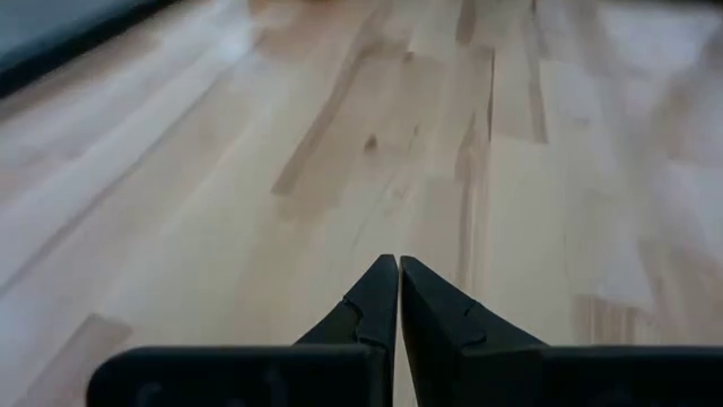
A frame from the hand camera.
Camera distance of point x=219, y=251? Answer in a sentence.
Its depth is about 19.7 centimetres.

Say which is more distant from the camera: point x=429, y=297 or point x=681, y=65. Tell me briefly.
Point x=681, y=65.

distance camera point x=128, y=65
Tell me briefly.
Estimated at 31.9 centimetres.

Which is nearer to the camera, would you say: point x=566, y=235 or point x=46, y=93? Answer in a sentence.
Point x=566, y=235 is closer.

